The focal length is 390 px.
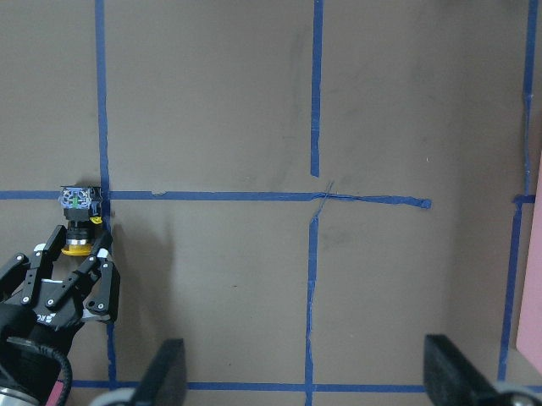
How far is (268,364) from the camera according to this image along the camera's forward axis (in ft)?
1.591

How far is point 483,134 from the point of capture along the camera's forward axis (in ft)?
1.456

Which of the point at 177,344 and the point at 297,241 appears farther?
the point at 297,241

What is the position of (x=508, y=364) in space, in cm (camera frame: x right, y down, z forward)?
(29.1, 19.8, 48.1)

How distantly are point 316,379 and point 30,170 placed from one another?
0.423m

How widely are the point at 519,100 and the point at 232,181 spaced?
33.5 centimetres

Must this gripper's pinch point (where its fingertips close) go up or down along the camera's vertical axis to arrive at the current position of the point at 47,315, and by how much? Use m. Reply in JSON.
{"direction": "down", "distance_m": 0.044}

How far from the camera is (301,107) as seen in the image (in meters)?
0.442

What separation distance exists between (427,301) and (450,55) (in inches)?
11.18

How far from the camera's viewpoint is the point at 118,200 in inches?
18.06

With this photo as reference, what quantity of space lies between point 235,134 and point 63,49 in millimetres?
213

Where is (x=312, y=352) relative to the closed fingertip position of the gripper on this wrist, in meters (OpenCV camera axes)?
(0.038, 0.124, 0.322)

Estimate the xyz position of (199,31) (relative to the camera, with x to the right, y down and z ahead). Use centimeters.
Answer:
(-8.0, -19.0, 43.2)

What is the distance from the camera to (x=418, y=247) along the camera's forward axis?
18.21 inches

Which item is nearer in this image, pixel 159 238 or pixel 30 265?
pixel 30 265

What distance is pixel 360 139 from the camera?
44.6 cm

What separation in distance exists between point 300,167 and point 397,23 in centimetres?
18.9

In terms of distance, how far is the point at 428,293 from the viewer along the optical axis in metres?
0.470

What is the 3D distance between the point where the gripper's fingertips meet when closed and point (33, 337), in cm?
29.2

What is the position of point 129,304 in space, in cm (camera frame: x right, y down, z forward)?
(-17.3, 12.2, 47.6)

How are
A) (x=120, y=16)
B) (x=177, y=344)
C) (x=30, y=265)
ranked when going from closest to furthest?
(x=177, y=344) < (x=30, y=265) < (x=120, y=16)

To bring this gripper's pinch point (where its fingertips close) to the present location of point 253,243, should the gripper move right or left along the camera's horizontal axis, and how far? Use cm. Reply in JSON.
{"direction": "left", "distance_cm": 3.4}

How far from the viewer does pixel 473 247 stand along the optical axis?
1.515ft

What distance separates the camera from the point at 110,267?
39.7 centimetres

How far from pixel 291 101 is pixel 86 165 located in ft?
0.809

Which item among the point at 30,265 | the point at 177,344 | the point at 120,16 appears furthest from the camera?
the point at 120,16

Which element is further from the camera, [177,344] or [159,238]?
[159,238]
